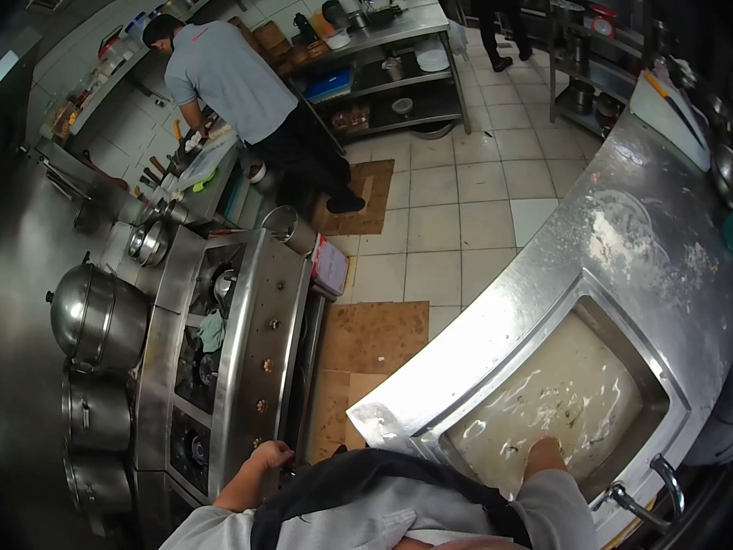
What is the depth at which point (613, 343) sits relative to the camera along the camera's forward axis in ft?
1.41

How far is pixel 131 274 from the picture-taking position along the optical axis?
106.3cm

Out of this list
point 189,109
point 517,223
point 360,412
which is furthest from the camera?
point 517,223

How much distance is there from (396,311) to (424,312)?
0.14 metres

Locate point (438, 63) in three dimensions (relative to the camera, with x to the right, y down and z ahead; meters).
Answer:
(0.422, -1.208, 1.245)

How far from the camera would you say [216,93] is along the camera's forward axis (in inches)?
34.17

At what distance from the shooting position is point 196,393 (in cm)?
84.1

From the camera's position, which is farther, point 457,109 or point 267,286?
point 457,109

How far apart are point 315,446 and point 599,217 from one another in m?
1.62

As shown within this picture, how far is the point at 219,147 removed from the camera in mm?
1179

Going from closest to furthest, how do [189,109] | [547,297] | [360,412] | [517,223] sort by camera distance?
1. [547,297]
2. [360,412]
3. [189,109]
4. [517,223]

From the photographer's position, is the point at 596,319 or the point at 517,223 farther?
the point at 517,223

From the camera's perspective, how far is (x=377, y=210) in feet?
5.83

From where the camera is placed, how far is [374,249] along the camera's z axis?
1.65 m

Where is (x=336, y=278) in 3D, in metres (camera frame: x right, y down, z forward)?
(-0.166, 0.018, 1.555)

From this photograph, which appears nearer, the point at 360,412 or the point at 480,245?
the point at 360,412

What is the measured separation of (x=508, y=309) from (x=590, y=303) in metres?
0.20

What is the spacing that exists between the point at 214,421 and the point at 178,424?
28.6cm

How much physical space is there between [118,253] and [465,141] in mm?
2226

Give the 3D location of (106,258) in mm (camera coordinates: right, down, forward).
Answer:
(-1333, -83, 982)

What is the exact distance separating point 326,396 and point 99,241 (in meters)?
1.50

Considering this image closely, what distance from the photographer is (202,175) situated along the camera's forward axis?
1.06m

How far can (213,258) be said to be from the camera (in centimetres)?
109.6
